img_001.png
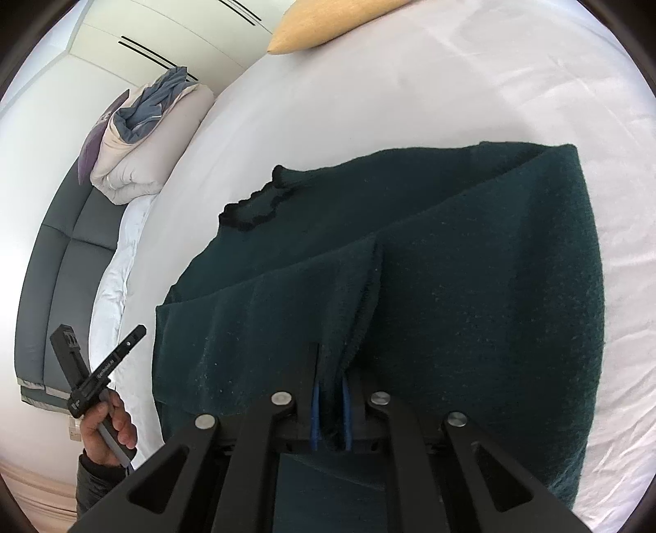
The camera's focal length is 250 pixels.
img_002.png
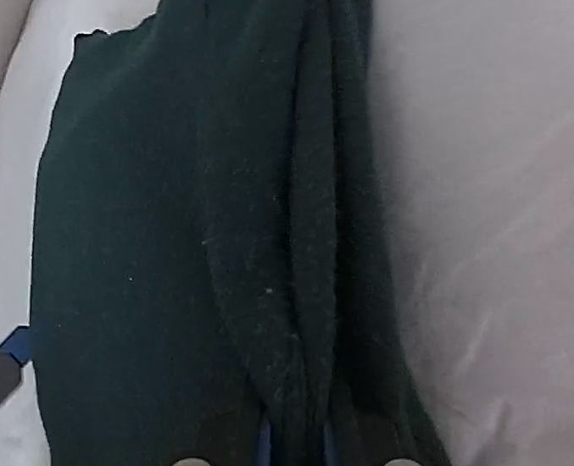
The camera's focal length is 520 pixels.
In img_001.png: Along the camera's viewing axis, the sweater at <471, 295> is 10cm out.
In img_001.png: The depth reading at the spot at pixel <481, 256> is 10cm.
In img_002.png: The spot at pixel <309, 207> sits 13cm from the camera.
